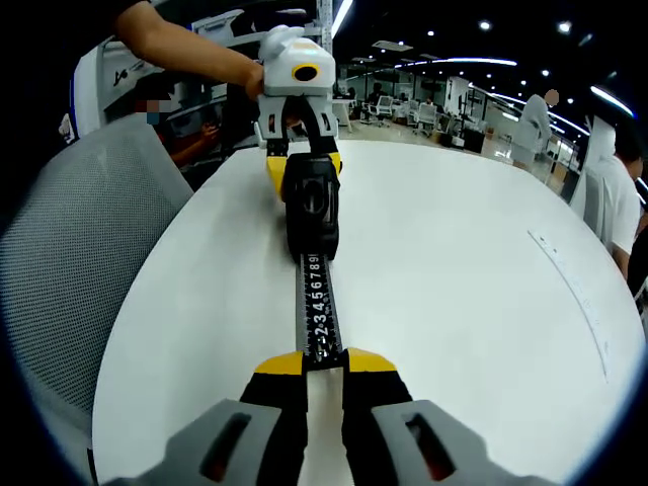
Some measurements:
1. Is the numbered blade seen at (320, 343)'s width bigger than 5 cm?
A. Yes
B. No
B
